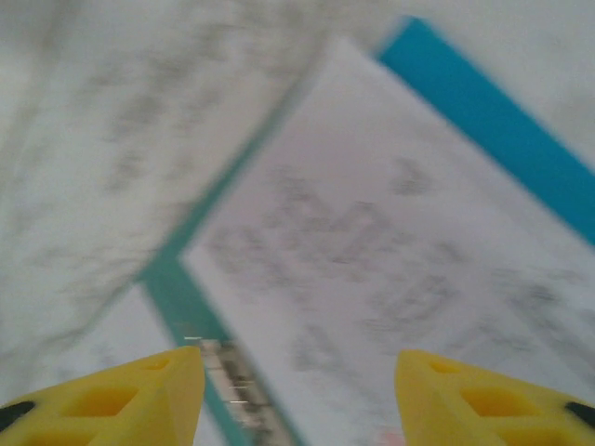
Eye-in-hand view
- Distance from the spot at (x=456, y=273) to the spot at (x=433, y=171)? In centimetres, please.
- 5.9 centimetres
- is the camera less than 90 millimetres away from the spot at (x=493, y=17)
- No
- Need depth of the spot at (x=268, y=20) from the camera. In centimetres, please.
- 25.2 centimetres
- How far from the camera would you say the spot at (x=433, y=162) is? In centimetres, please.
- 20.7 centimetres
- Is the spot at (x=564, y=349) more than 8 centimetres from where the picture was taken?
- Yes
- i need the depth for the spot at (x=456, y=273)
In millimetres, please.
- 206 millimetres
